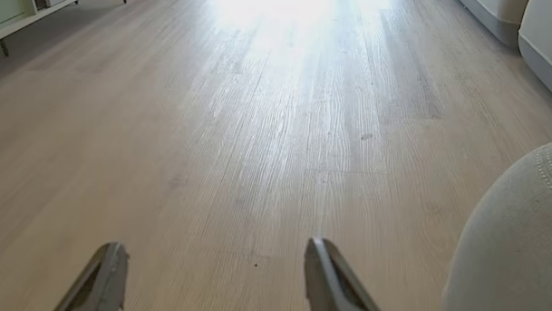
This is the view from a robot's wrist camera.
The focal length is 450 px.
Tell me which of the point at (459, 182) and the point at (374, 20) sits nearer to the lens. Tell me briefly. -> The point at (459, 182) is the nearer one.
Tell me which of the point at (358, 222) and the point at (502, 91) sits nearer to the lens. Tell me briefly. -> The point at (358, 222) is the nearer one.
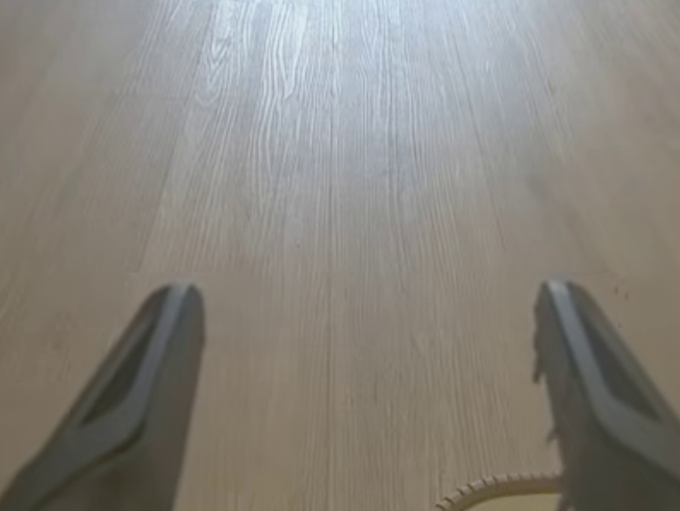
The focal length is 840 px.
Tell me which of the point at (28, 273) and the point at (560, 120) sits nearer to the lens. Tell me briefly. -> The point at (28, 273) is the nearer one.
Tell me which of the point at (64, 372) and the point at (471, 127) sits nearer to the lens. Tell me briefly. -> The point at (64, 372) is the nearer one.
